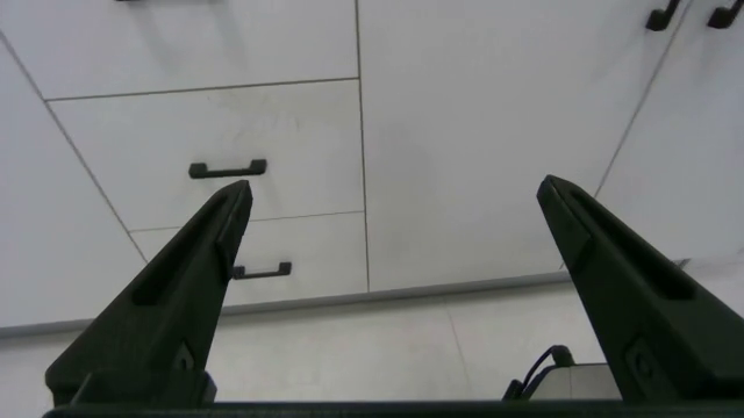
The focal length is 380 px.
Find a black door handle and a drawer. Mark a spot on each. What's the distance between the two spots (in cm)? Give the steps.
Black door handle: at (200, 172), depth ≈ 51.3 cm
Drawer: at (141, 135), depth ≈ 48.9 cm
Difference across the image ≈ 8.0 cm
Depth difference = 51.3 - 48.9 = 2.4 cm
Distance = √(difference across the image² + depth difference²) = √(8.0² + 2.4²) = 8.4 cm
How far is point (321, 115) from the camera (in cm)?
49.8
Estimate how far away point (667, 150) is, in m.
0.603
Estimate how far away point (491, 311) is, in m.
0.828
